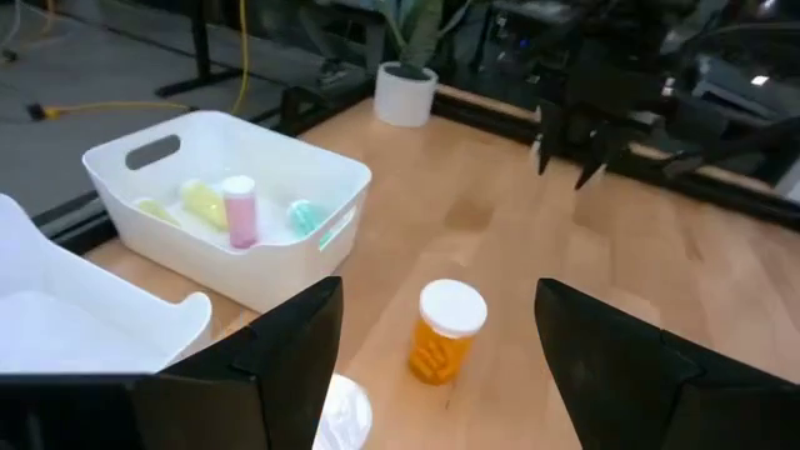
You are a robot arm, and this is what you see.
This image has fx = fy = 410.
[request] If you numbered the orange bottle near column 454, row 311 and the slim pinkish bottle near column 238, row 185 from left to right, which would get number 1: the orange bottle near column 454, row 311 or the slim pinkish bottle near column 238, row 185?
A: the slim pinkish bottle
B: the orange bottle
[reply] A
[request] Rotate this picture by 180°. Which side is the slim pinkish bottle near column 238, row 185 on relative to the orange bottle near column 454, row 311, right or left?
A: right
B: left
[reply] A
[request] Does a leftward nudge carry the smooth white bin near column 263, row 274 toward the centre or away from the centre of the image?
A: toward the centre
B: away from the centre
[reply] B
